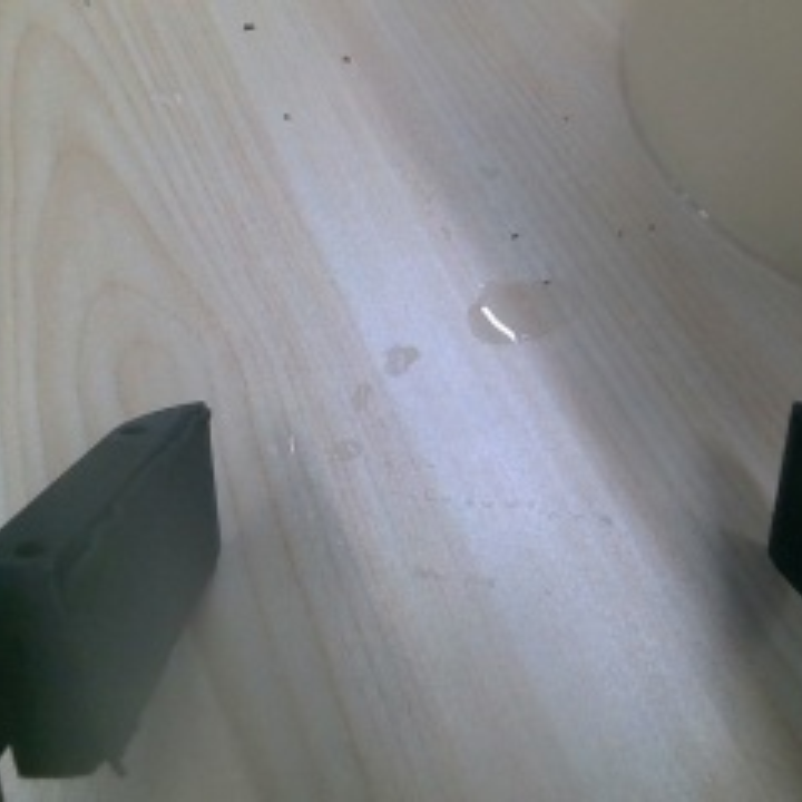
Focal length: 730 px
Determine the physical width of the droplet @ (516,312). 0.6in.
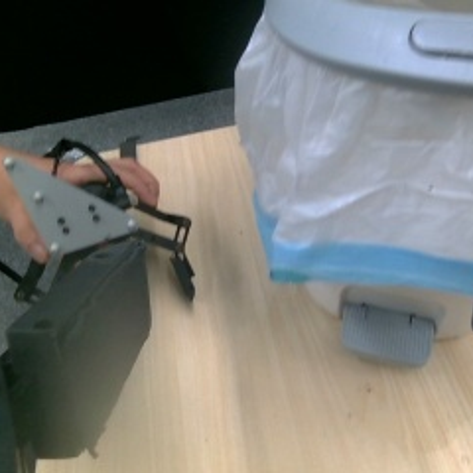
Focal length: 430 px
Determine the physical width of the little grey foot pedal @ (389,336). 1.5in.
